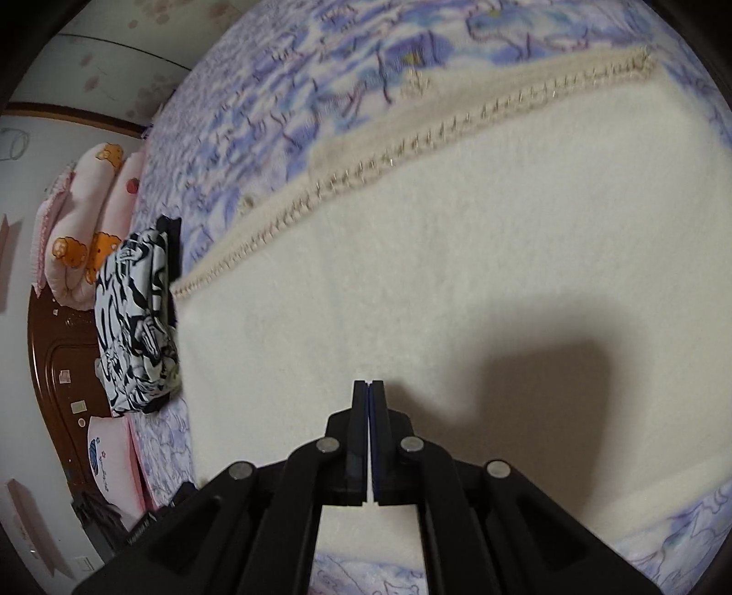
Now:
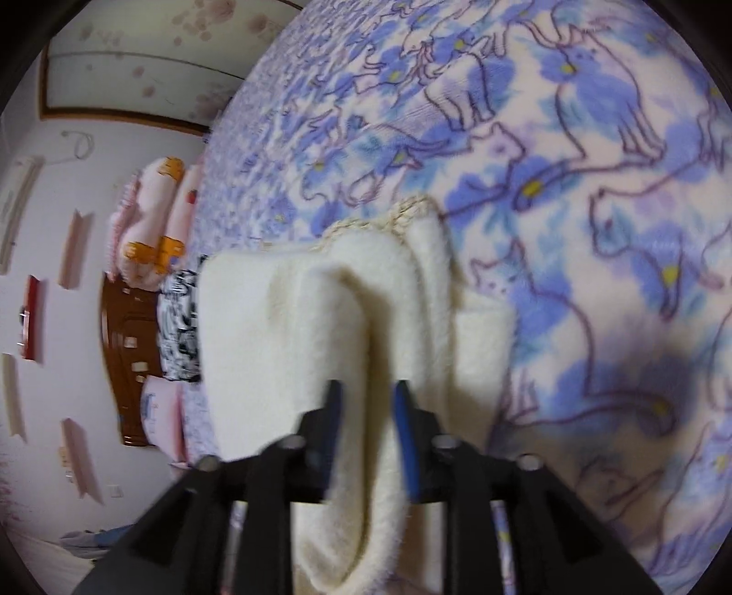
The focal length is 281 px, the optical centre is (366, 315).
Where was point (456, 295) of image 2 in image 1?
out of view
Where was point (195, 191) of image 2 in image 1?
[136, 179]
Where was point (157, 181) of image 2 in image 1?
[94, 167]
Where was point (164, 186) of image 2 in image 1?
[102, 172]
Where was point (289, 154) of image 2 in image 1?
[383, 27]
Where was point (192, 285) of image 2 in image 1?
[151, 243]
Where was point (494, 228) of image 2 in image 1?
out of view
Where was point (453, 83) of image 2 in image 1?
out of view
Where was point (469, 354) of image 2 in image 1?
out of view
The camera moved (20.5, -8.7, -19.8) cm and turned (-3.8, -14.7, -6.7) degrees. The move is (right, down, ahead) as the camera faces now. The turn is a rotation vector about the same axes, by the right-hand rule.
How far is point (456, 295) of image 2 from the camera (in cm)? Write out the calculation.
Same point in image 1: out of view, so can't triangulate
Depth ≈ 16.0 cm
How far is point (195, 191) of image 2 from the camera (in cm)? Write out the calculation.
Same point in image 1: (136, 179)
Lens distortion: too large to triangulate
Depth ≈ 113.2 cm
